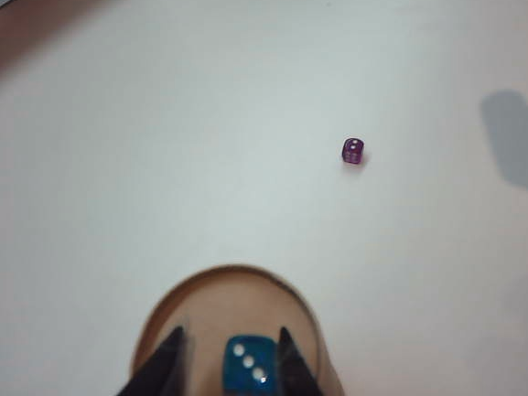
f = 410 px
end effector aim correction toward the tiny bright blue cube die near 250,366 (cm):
right 0.4, down 1.3
